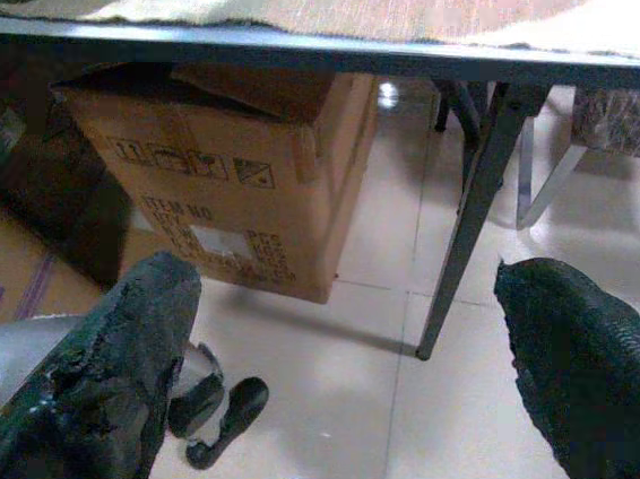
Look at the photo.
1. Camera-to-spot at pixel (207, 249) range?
83.2 centimeters
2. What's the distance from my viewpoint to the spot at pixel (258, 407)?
79.2 centimeters
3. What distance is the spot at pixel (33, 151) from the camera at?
93.0 centimeters
